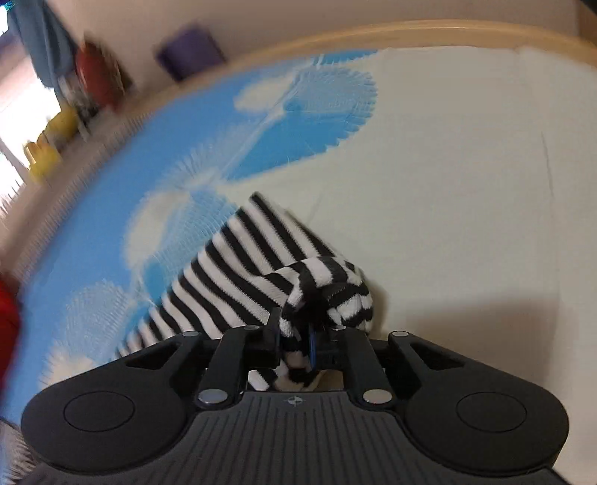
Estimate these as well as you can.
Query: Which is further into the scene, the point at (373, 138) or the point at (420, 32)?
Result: The point at (420, 32).
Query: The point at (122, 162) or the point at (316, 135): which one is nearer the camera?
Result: The point at (316, 135).
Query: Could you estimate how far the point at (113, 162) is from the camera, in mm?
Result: Roughly 828 mm.
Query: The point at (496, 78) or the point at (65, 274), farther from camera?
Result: The point at (65, 274).
